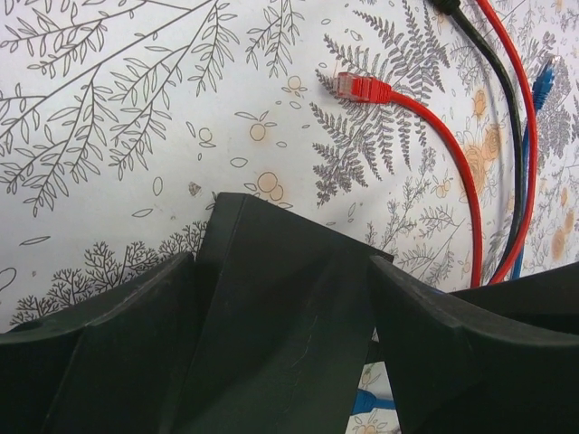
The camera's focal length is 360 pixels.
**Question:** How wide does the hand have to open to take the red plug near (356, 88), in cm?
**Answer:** 1.3 centimetres

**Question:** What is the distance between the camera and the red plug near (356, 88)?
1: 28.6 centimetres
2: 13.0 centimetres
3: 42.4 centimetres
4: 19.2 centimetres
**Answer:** 4

